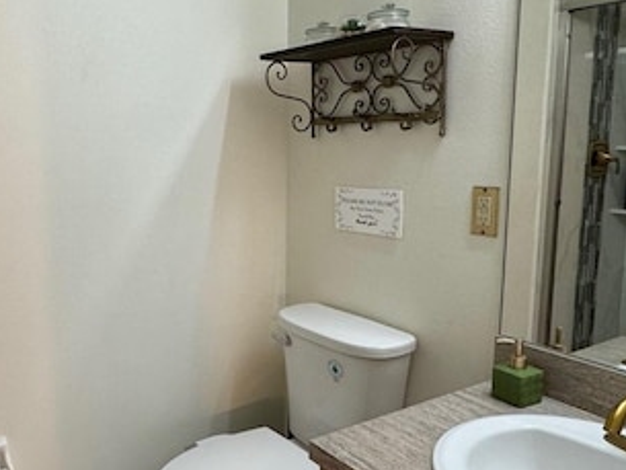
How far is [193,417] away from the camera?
1.85m

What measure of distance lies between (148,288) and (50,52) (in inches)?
28.3

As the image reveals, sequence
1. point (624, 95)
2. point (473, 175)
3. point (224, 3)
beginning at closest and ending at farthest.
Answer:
point (624, 95), point (473, 175), point (224, 3)

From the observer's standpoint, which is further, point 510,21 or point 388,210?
point 388,210

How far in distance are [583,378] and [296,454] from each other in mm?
722

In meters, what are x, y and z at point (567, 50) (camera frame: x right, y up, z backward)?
(0.50, 0.38, -1.30)

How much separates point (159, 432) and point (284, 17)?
1.38m

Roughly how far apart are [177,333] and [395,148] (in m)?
0.84

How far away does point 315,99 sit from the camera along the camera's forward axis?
1837 mm

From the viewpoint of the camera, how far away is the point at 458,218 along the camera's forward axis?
1.50 m

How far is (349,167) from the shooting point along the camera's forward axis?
174 cm

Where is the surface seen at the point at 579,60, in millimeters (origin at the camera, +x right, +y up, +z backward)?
(517, 352, -1291)

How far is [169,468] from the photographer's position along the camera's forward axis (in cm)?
149

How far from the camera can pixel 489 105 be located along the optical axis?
1.42 metres

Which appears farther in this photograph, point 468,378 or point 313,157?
point 313,157

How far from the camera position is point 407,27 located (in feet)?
4.65

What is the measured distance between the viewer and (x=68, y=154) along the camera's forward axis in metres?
1.47

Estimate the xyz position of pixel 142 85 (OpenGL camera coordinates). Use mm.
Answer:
(-491, 427, -1586)

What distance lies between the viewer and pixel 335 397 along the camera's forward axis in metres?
1.62

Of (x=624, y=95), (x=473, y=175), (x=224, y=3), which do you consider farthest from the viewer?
(x=224, y=3)

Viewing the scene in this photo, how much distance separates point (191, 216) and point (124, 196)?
0.23 m

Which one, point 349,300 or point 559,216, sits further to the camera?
point 349,300

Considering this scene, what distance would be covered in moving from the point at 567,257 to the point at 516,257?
0.10 meters
